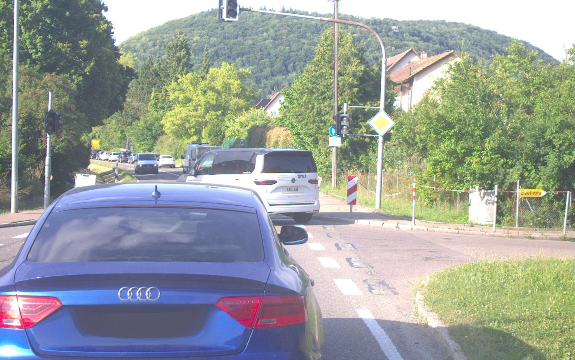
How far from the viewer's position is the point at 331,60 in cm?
5411

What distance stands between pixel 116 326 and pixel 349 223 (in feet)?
71.1

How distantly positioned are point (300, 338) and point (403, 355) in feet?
12.3

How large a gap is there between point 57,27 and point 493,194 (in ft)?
154

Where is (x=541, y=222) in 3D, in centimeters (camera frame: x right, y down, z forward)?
(679, 120, 2717)

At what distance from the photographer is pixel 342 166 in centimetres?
5446

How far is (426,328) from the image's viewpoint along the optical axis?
9.62 metres

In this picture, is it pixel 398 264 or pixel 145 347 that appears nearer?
pixel 145 347

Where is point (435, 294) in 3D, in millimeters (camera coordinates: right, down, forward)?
(1647, 1281, 11265)

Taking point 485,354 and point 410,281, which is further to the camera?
point 410,281

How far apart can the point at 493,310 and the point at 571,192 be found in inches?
735

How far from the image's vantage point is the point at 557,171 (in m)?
26.7

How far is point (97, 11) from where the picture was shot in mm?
70976

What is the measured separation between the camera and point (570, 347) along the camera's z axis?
8.26 meters

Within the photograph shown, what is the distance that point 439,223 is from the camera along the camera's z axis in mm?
26790

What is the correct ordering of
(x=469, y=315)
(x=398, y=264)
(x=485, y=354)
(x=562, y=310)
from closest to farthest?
(x=485, y=354)
(x=469, y=315)
(x=562, y=310)
(x=398, y=264)

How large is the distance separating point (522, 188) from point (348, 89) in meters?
26.1

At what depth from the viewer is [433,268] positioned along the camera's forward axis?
15.5m

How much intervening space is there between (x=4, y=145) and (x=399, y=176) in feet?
54.1

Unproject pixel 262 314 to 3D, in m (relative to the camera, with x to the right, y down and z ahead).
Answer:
(-0.11, 0.63, 4.73)

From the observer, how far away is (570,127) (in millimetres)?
26397

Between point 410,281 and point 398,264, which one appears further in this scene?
point 398,264

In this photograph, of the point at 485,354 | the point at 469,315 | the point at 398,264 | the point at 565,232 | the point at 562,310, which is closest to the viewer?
the point at 485,354
